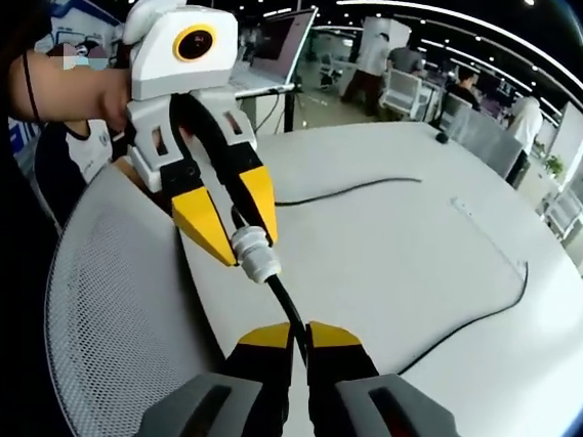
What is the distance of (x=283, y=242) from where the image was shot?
1.085ft

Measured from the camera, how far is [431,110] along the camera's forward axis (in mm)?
2698

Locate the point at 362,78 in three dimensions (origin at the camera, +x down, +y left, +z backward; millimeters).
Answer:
(-2280, -1143, -2855)

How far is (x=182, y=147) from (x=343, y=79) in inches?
167.60

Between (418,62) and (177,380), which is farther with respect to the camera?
(418,62)

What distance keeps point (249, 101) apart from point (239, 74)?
4.660 feet

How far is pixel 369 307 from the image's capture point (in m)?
0.259

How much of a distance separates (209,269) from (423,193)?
1.581ft

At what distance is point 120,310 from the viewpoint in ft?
0.521

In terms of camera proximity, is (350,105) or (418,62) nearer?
(418,62)

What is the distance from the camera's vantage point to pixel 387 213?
1.290 ft

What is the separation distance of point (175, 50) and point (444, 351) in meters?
0.426

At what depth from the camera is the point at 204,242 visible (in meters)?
0.116

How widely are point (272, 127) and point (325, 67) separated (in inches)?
111.15

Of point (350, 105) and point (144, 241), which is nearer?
point (144, 241)

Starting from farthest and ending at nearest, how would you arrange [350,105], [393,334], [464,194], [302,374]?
[350,105]
[464,194]
[393,334]
[302,374]

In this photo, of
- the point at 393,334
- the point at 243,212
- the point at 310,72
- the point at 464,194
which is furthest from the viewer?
the point at 310,72

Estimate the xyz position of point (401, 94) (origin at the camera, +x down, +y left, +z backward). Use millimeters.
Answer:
(-1482, -1306, -2043)

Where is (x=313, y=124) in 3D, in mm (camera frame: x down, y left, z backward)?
(-1175, -267, -2519)

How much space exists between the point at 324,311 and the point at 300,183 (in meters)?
0.264

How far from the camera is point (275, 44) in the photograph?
51.1 cm

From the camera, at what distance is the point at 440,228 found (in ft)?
1.219

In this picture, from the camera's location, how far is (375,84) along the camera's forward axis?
267.9 cm
